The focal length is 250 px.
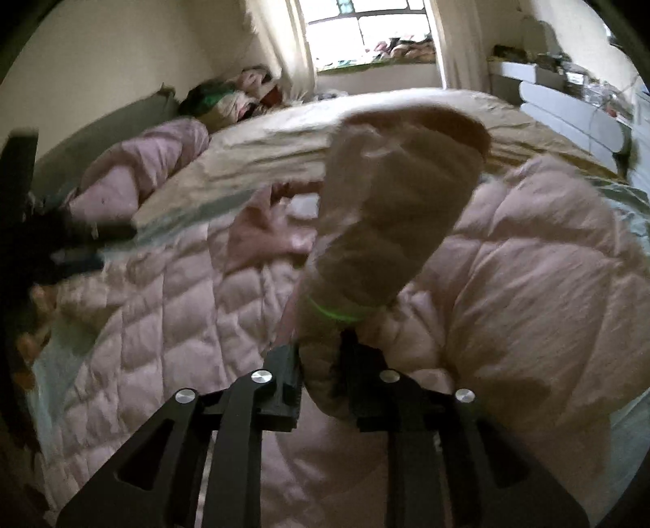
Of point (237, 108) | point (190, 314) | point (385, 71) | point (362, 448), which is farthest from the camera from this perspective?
point (385, 71)

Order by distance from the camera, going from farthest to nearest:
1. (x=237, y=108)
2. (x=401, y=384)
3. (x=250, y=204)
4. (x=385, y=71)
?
1. (x=385, y=71)
2. (x=237, y=108)
3. (x=250, y=204)
4. (x=401, y=384)

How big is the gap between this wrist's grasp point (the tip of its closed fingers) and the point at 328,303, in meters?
0.049

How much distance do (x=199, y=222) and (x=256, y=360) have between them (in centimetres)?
36.8

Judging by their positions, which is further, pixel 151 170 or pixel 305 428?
pixel 151 170

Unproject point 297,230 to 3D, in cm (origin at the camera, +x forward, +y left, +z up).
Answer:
(29.8, 3.0, 4.4)

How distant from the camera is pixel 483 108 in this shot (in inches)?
24.46

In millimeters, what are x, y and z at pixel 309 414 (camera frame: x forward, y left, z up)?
(138, 8, -93)

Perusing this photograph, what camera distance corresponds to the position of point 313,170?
467mm

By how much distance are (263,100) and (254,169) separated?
5.428 ft

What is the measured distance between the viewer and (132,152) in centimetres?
66.6

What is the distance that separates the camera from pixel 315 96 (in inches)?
76.02

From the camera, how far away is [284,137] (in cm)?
75.0

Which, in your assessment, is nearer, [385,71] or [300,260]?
[300,260]

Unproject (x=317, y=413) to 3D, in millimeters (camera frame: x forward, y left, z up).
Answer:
(137, 4, -92)

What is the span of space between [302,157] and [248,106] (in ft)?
5.033

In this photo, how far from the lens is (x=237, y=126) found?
4.554 feet

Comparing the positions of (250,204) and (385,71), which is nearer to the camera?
(250,204)

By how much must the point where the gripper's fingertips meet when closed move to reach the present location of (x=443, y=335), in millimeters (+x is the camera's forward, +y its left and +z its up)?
(3, -71, -5)

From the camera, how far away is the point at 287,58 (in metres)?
1.699

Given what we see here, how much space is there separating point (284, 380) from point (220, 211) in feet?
1.423

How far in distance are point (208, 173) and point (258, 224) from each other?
55.7 cm

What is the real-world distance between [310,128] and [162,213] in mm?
531

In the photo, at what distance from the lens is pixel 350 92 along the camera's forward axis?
2.032m

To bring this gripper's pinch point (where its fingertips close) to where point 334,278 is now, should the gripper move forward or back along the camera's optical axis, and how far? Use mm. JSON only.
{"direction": "back", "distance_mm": 47}

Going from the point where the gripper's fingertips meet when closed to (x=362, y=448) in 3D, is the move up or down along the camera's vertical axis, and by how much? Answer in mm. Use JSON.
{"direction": "down", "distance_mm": 67}

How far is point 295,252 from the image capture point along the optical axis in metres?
0.254
